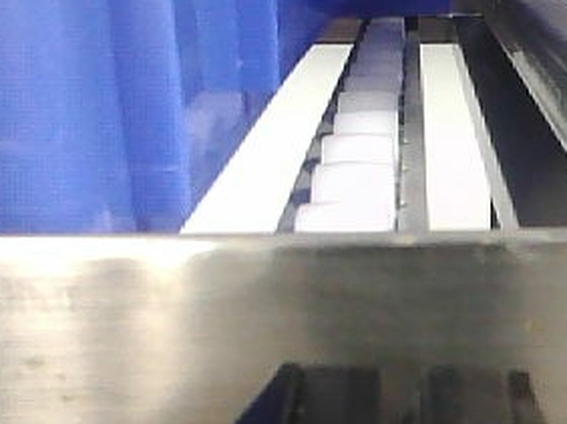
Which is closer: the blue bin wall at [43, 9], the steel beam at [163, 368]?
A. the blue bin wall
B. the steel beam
B.
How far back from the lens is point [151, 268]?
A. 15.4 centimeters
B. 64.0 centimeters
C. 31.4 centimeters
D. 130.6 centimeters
A.
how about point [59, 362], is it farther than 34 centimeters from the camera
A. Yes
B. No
B.
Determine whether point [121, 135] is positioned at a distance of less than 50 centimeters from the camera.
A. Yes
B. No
A.
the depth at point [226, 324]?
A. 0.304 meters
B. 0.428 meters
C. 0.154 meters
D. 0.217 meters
C.
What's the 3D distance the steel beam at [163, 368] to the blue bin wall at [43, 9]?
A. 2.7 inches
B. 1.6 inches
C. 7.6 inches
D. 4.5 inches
A.
